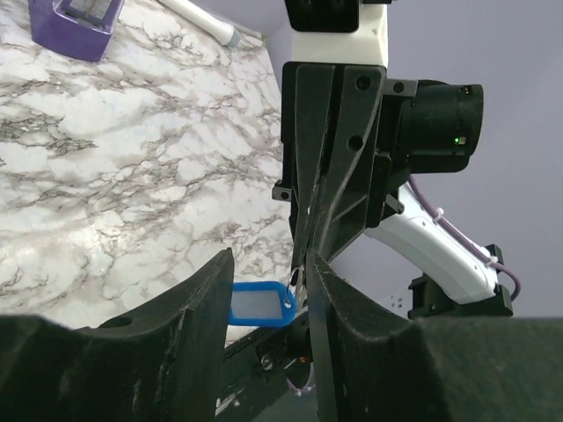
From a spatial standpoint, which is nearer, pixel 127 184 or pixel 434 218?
pixel 434 218

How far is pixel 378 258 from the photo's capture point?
36.58 inches

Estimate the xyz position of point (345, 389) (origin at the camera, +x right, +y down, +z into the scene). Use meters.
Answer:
(0.011, 0.032, 0.062)

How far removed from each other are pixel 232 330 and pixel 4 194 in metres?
0.409

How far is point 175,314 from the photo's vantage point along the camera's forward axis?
8.0cm

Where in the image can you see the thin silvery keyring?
(298, 283)

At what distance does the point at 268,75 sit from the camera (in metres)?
0.954

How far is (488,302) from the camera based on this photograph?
40.7cm

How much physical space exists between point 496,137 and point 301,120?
70.6cm

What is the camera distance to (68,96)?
1.672 ft

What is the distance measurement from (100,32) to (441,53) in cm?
68.6

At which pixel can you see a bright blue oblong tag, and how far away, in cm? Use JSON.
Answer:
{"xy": [259, 305], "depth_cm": 16.8}

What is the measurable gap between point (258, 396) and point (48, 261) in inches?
16.95

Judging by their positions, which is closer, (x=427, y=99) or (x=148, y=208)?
(x=427, y=99)

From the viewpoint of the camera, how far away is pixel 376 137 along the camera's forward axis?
221 mm

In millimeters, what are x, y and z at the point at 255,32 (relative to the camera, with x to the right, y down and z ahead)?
(-79, -509, 956)

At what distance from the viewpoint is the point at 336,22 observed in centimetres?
19.8

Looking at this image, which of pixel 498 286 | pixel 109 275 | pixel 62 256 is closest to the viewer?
pixel 498 286

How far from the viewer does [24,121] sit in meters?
0.456
